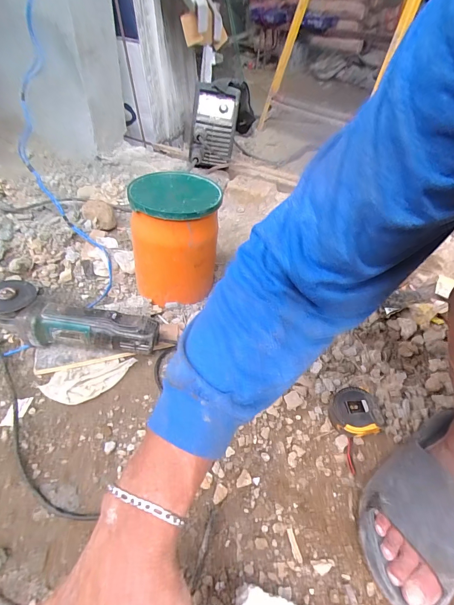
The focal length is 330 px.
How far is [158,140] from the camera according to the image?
1366 millimetres

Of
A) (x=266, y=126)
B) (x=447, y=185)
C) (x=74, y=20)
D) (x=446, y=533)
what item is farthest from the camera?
(x=266, y=126)

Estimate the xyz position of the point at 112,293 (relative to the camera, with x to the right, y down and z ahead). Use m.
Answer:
(-0.248, -0.019, 0.703)

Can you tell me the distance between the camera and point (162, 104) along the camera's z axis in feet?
4.226

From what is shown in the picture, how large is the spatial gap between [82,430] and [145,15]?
4.215 feet

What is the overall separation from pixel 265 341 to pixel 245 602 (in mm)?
229

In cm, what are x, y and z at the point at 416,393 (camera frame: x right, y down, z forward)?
(32.5, 15.5, 56.0)

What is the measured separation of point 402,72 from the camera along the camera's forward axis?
0.553ft

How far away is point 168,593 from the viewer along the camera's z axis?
20.8 cm

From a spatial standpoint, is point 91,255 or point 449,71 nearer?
point 449,71

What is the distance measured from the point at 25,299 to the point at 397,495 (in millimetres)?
599

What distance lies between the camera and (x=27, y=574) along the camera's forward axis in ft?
1.170

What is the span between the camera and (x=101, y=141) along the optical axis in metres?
1.162

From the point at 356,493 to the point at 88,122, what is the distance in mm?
1276

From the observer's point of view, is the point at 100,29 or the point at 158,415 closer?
the point at 158,415

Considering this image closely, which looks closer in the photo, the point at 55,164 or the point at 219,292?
the point at 219,292

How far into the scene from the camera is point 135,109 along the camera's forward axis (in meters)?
1.256

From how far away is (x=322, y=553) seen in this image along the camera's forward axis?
15.30 inches

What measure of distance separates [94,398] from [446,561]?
0.493m

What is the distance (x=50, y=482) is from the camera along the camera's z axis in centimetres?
42.8

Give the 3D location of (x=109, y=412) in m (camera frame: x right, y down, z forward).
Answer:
(-0.181, 0.169, 0.502)

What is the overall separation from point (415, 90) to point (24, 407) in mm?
588

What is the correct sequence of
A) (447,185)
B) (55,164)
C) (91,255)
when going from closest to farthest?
1. (447,185)
2. (91,255)
3. (55,164)
